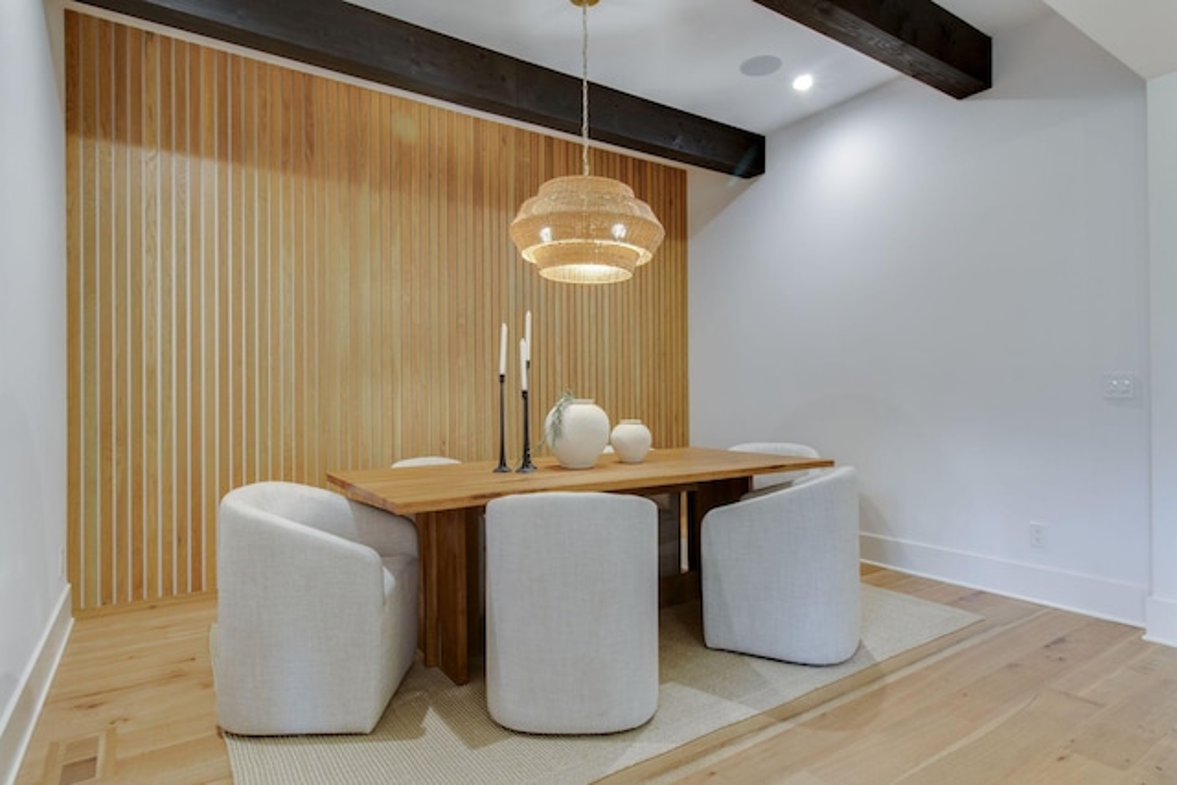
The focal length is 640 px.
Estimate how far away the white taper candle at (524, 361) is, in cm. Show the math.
Edges: (523, 338), (525, 391)
Physical span ~ 21.1 cm
Span in pixels = sqrt((525 - 523)**2 + (391 - 338)**2) = 53 px
Depth = focal length * physical span / span in pixels = 640 * 21.1 / 53 = 254.8 cm
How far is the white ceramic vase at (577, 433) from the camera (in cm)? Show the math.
Edges: (577, 398), (577, 469)
Physical span ~ 29.0 cm
Span in pixels = 469 - 398 = 71 px
Depth = focal length * physical span / span in pixels = 640 * 29.0 / 71 = 261.4 cm
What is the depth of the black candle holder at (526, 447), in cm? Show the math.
Edges: (528, 390), (523, 473)
Physical span ~ 34.2 cm
Span in pixels = sqrt((528 - 523)**2 + (473 - 390)**2) = 83 px
Depth = focal length * physical span / span in pixels = 640 * 34.2 / 83 = 263.7 cm
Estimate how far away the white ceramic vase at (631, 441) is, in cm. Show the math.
Edges: (631, 418), (631, 464)
Physical span ~ 20.4 cm
Span in pixels = 464 - 418 = 46 px
Depth = focal length * physical span / span in pixels = 640 * 20.4 / 46 = 283.8 cm
